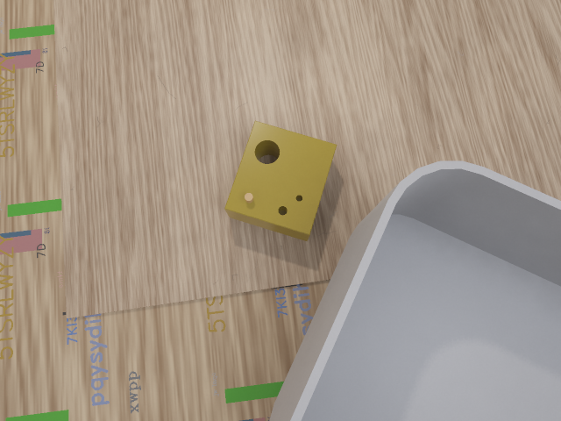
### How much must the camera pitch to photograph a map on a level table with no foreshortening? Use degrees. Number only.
12

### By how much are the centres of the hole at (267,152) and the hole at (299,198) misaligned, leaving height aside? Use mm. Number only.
40

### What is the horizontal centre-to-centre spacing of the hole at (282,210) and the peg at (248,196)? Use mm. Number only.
24

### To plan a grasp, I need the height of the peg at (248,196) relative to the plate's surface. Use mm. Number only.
6

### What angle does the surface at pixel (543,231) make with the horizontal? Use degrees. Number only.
90

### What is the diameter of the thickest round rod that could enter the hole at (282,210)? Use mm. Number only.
6

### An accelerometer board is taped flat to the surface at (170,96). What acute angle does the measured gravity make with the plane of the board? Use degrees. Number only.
90

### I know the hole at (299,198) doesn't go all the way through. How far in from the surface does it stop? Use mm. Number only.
8

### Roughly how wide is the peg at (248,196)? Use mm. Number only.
6

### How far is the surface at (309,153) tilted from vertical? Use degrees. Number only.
90

